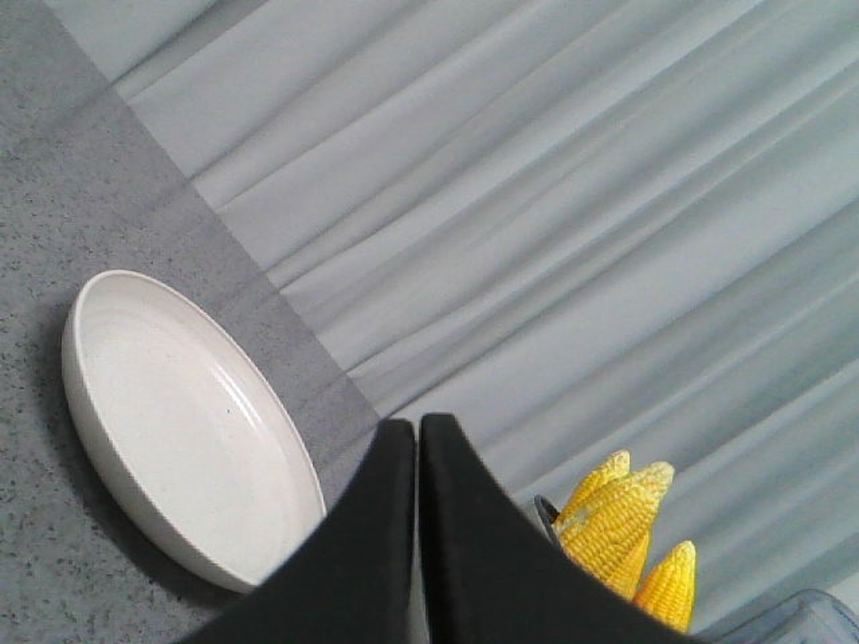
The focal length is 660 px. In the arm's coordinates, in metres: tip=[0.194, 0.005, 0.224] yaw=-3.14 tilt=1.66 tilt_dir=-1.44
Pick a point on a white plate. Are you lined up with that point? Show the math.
White plate: pixel (189, 436)
Spot straight below the gripper: below the image
Gap right in the image ≈ 0.016 m
Gap up in the image ≈ 0.243 m
Image right, in the arm's axes = (cos(yaw), sin(yaw)) = (cos(-3.14), sin(-3.14)) = (-1.000, -0.002)
Image up, in the arm's axes = (-sin(yaw), cos(yaw)) = (0.002, -1.000)
Move = gap right × image right + gap up × image up = 0.016 × (-1.000, -0.002) + 0.243 × (0.002, -1.000) = (-0.016, -0.243) m
Target = tip + move = (0.194, 0.005) + (-0.016, -0.243) = (0.178, -0.238) m
Distance to move = √((-0.016)² + (-0.243)²) = 0.244 m
Lined up (within 0.02 m)? 0.244 ≥ 0.02, so no
